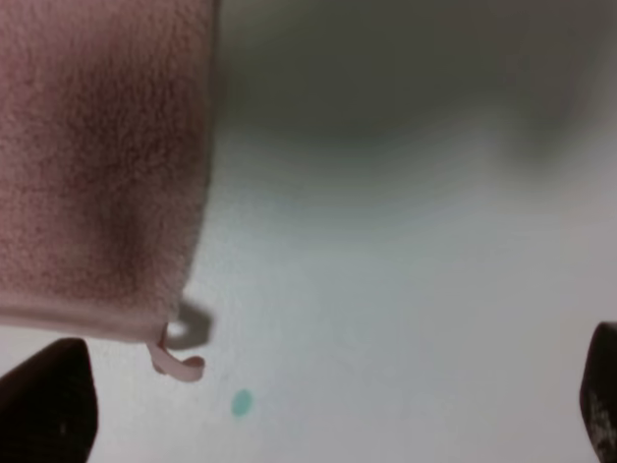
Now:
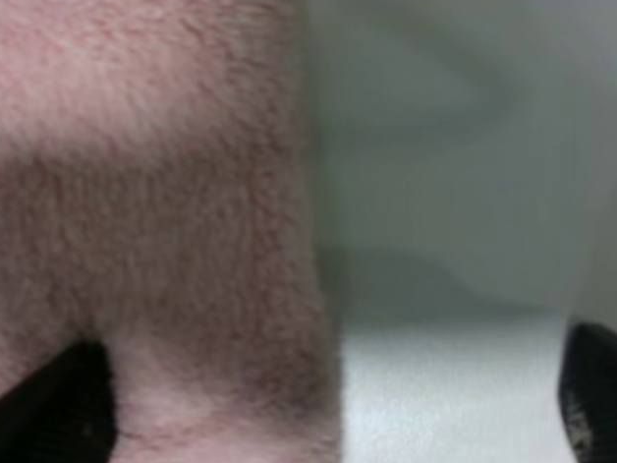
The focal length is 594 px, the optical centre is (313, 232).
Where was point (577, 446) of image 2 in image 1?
on the gripper
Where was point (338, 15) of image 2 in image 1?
out of view
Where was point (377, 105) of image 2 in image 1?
out of view
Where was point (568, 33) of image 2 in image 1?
out of view
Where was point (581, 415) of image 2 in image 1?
on the gripper
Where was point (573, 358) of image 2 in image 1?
on the gripper
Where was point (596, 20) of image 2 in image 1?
out of view
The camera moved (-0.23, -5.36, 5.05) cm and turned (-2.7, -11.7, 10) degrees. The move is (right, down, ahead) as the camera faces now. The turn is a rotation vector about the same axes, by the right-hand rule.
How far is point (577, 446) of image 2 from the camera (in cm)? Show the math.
Match in image 1: it moves with the camera, so can't triangulate
Depth: about 11.6 cm
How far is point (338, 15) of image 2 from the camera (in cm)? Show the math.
Match in image 1: out of view, so can't triangulate
Depth: about 9.7 cm
